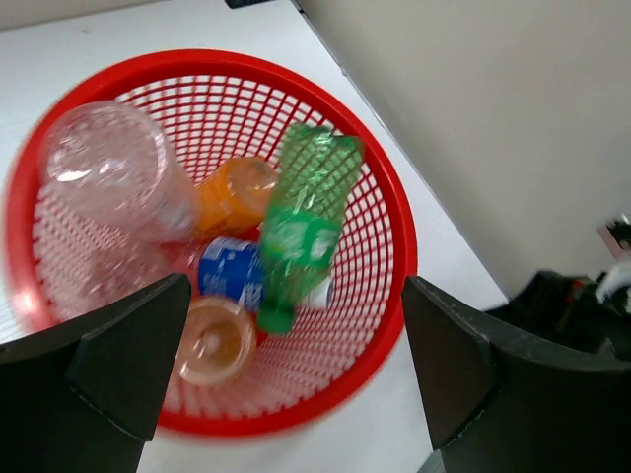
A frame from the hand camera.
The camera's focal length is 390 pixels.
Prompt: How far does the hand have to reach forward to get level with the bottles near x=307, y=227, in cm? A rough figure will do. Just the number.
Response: 10

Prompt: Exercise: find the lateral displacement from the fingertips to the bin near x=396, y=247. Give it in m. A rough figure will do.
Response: 0.07 right

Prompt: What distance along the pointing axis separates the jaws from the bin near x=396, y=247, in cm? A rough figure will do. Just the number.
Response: 11

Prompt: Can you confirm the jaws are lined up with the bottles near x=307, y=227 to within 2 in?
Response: No

